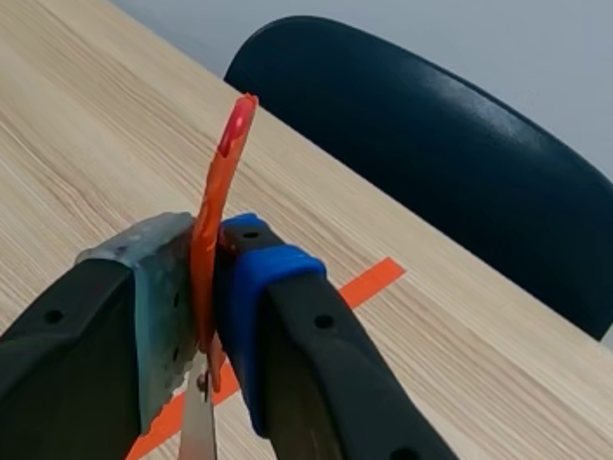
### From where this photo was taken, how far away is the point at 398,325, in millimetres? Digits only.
498

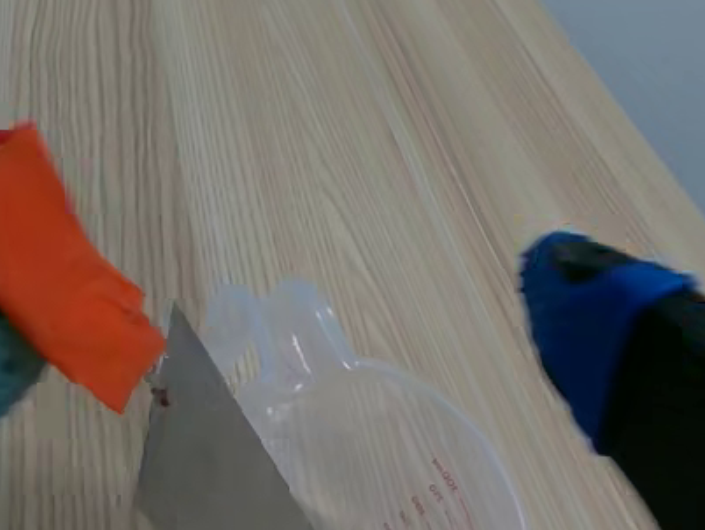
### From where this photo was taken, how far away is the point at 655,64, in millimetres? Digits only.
721

